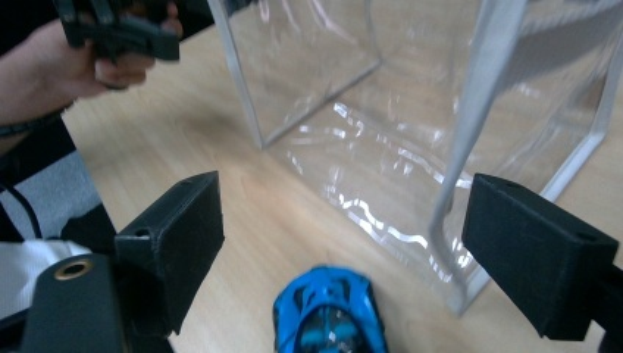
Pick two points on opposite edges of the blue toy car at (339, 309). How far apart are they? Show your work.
Physical size: about 6.4 cm
Edge pixels: (274, 309), (376, 309)
Size in pixels = 376 - 274 = 102 px
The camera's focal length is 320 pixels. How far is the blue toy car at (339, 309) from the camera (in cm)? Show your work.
Depth = focal length * physical size / size in pixels = 320 * 6.4 / 102 = 20.1 cm
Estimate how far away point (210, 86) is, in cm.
48.3
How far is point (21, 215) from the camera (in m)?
1.352
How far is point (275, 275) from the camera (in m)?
0.248
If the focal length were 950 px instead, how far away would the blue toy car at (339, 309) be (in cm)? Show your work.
Depth = focal length * physical size / size in pixels = 950 * 6.4 / 102 = 59.6 cm
